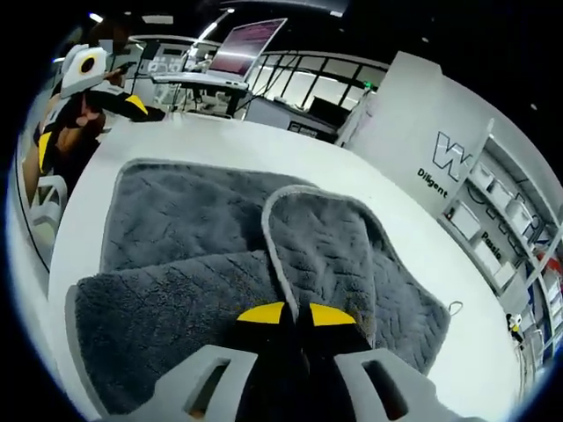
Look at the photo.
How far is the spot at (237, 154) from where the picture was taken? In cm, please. 32.7 cm or so.
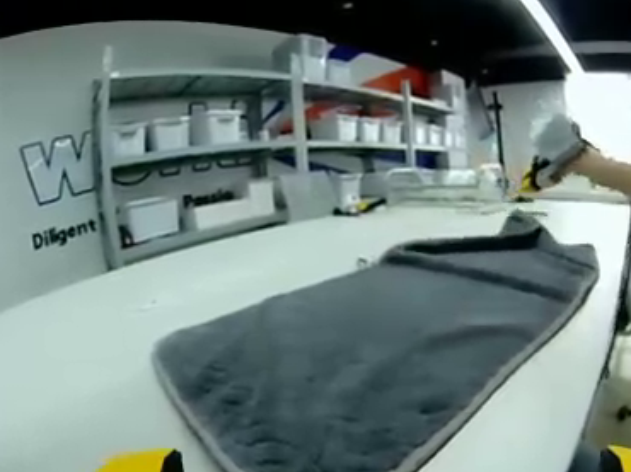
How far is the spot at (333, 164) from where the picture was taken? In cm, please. 395.6 cm or so.
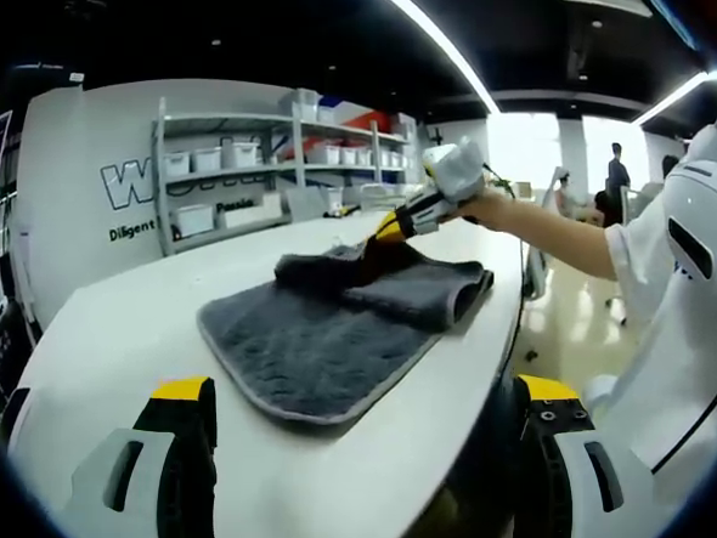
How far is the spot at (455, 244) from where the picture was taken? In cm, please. 61.5 cm or so.
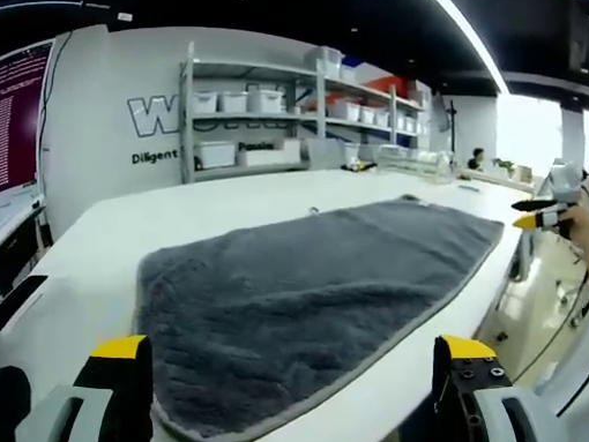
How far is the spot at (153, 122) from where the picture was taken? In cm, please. 221.7 cm or so.
